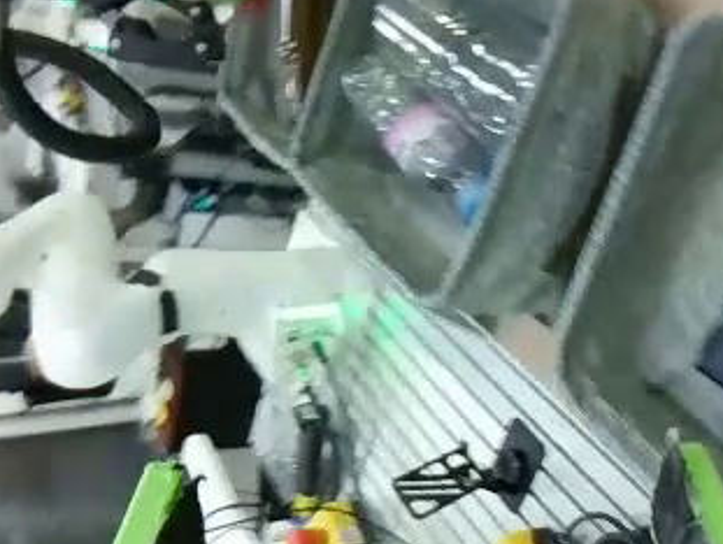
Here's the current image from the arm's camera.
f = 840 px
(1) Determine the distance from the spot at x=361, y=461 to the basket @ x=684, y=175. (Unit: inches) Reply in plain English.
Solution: I'd say 28.3 inches.
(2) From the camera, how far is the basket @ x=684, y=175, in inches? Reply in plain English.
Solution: The depth is 16.8 inches.
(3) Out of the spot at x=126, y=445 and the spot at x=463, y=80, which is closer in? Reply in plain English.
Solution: The spot at x=463, y=80, I think.
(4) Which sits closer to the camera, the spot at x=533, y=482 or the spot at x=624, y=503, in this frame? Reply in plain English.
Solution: Closer: the spot at x=624, y=503
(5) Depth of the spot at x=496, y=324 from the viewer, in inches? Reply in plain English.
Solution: 24.8 inches or so.
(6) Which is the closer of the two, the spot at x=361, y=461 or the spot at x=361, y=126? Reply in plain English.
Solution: The spot at x=361, y=126.
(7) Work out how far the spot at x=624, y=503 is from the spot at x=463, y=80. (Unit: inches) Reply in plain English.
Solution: Somewhere around 15.0 inches.
